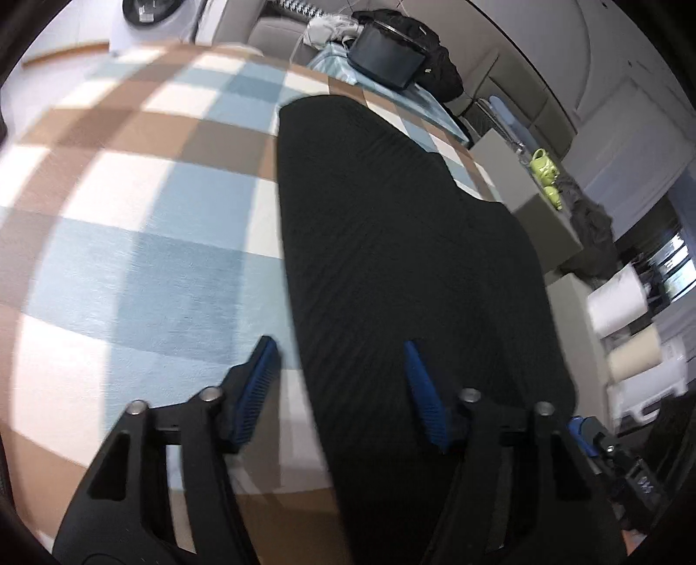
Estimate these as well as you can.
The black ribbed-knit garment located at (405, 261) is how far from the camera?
Roughly 0.199 m from the viewpoint.
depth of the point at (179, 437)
About 0.061 m from the camera.
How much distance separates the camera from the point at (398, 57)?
Depth: 0.751 m.
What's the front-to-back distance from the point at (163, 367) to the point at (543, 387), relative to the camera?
0.102 m more distance.
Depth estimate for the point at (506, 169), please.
Around 0.729 m.
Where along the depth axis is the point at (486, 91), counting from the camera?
The depth is 1.966 m.
